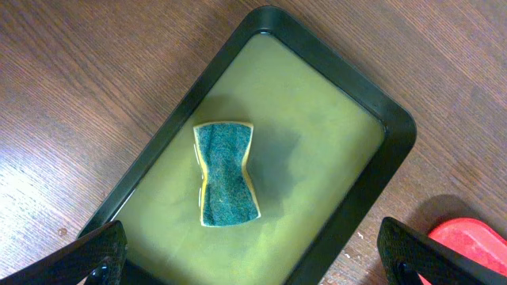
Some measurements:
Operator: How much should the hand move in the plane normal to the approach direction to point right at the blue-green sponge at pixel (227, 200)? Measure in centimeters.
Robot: 2.2 centimeters to the left / 7.0 centimeters down
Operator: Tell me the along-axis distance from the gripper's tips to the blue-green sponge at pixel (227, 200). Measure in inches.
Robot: 4.2 inches
